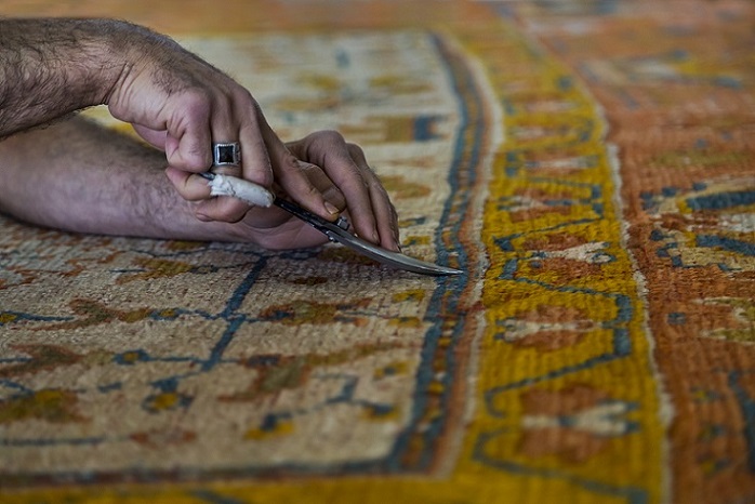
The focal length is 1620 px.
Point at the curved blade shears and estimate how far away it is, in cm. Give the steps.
Pixel: (343, 233)
Opposite edges: (204, 172), (460, 274)
Size in pixels = √((460 - 204)² + (274 - 172)²) = 276 px
Physical size ≈ 19.5 cm
Depth = focal length · physical size / size in pixels = 1620 · 19.5 / 276 = 114.5 cm
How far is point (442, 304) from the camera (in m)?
1.107
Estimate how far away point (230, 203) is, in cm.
109.9
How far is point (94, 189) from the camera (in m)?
1.325
